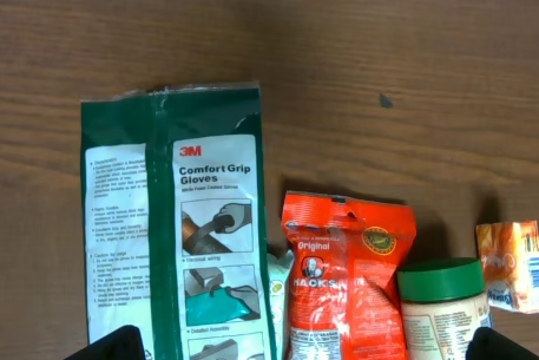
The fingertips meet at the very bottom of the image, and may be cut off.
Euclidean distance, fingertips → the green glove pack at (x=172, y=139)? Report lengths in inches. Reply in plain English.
Straight-line range from the fingertips to the green glove pack at (x=172, y=139): 8.9 inches.
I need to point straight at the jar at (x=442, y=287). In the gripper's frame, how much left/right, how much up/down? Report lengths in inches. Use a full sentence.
To line the gripper up with the jar at (x=442, y=287) in its own frame, it should move 4.1 inches to the right and 3.9 inches down.
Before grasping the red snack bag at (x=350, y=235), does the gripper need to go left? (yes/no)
No.
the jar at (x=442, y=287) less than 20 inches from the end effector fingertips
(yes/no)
Yes.
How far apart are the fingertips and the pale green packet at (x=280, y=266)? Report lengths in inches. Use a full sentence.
Measured from the fingertips, the pale green packet at (x=280, y=266) is 7.7 inches away.
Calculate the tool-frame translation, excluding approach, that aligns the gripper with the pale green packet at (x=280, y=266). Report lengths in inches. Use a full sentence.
Aligning the claw with the pale green packet at (x=280, y=266) in the gripper frame takes 0.7 inches to the left and 3.6 inches down.
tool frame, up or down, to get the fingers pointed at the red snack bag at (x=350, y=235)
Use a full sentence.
For pointing at the red snack bag at (x=350, y=235), the required vertical shift in the gripper's frame is down.
